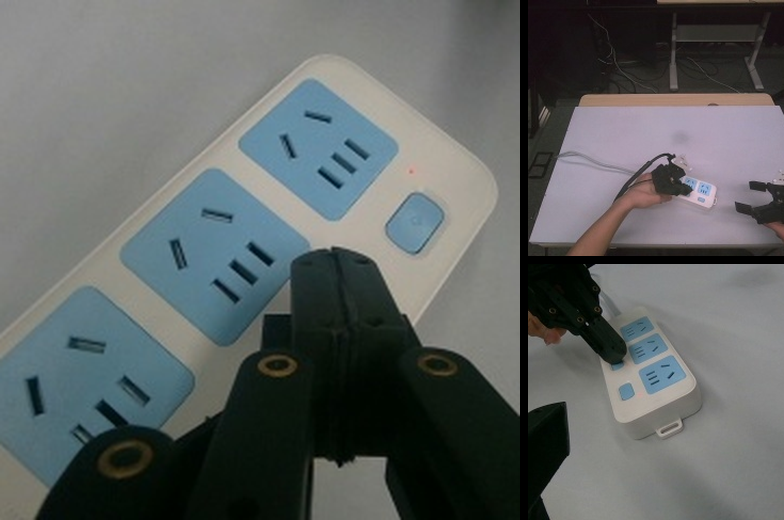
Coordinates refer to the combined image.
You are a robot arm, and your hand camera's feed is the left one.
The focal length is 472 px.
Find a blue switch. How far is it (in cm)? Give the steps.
Location: (415, 221)
Opposite edges: (399, 210), (433, 238)
Apparent size = √((433 - 399)² + (238 - 210)²) = 44 px
Physical size ≈ 1.1 cm
Distance from the camera = focal length × physical size / apparent size = 472 × 1.1 / 44 = 11.8 cm
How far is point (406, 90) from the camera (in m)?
0.178
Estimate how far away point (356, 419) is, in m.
0.075
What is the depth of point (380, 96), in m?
0.138
